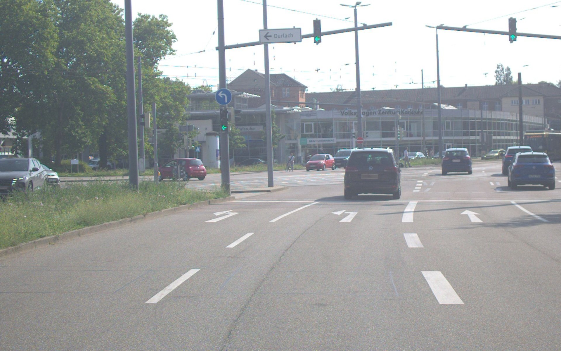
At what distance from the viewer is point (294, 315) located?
9462mm

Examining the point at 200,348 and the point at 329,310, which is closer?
the point at 200,348

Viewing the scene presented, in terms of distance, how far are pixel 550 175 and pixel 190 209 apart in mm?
19377

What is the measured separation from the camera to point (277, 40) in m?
35.4

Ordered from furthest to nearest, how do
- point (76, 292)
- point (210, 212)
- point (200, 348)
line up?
1. point (210, 212)
2. point (76, 292)
3. point (200, 348)

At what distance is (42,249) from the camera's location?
52.2 ft

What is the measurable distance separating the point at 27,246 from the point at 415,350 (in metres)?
8.80

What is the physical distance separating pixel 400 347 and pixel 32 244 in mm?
8745

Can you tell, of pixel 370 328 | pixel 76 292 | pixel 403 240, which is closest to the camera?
pixel 370 328

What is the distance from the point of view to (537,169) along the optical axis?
40889 millimetres

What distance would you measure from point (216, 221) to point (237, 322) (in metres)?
13.2

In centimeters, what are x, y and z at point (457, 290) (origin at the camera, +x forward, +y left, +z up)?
(1134, -203, -133)

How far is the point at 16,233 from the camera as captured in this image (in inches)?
600

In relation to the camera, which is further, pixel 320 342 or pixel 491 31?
pixel 491 31

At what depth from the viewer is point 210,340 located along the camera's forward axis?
8.32 m

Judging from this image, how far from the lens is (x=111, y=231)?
19.6 meters

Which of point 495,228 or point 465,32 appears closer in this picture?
point 495,228

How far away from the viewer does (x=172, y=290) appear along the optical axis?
11.3 m

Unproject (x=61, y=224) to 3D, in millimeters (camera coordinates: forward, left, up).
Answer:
(18577, 4033, -964)

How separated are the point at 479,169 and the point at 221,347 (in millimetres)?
52751

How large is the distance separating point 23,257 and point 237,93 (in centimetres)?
2137

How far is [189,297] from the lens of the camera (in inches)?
425

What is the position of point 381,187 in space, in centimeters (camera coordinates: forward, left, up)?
(3240, -333, -49)
